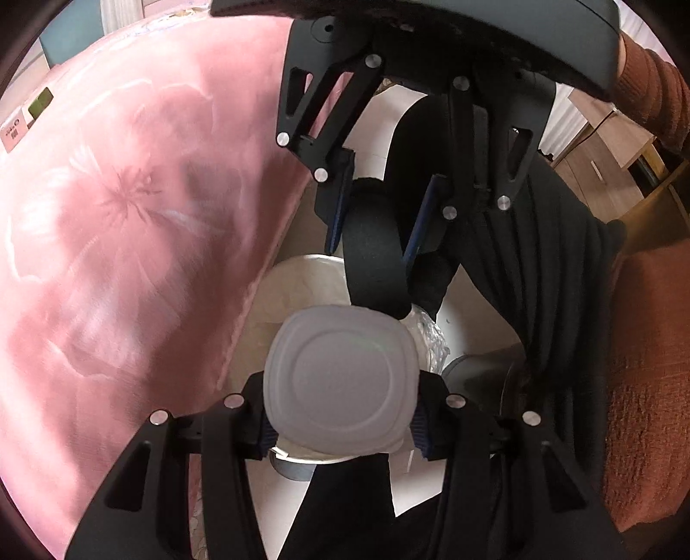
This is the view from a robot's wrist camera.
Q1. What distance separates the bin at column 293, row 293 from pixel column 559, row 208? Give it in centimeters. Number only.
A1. 36.8

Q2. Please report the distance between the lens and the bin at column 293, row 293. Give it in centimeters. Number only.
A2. 38.6

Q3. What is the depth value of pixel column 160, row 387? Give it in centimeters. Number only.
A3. 9.6

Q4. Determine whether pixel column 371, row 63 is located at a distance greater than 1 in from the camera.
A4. yep

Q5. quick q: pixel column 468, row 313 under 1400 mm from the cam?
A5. yep

